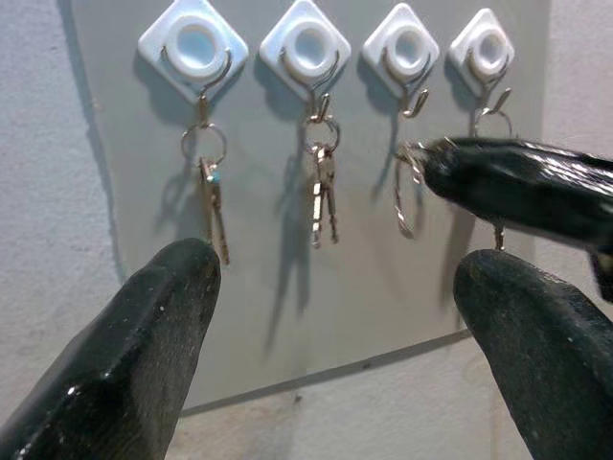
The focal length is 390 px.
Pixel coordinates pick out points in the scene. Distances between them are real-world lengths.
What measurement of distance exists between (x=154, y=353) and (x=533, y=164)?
0.433 ft

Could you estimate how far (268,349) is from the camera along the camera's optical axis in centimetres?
24.3

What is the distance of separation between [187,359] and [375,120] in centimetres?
19.0

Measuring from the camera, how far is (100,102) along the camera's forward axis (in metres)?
0.181

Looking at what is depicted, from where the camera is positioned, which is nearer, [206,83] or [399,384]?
[206,83]

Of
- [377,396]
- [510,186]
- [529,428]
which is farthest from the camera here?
[377,396]

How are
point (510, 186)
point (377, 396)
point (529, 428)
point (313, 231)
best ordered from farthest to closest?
point (377, 396)
point (313, 231)
point (510, 186)
point (529, 428)

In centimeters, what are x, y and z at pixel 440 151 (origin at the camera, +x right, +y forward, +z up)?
(5.0, 15.2, 3.1)

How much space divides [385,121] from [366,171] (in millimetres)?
32

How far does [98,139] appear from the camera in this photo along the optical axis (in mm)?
185

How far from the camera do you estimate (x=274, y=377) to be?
249 millimetres

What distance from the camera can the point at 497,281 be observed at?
0.275ft

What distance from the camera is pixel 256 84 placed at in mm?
202

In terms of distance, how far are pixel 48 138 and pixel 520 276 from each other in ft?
0.654

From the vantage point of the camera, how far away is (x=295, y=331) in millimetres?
246

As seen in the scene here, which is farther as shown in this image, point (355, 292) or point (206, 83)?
point (355, 292)

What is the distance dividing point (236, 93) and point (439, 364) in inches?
9.67

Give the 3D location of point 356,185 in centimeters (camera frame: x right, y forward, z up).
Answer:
(2.7, 23.7, 2.7)

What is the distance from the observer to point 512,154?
139mm

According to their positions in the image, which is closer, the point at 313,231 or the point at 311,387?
the point at 313,231

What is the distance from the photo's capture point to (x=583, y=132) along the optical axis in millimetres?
304

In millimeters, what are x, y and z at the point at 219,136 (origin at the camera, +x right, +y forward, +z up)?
(-48, 201, 48)

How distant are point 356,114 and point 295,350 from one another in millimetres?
151
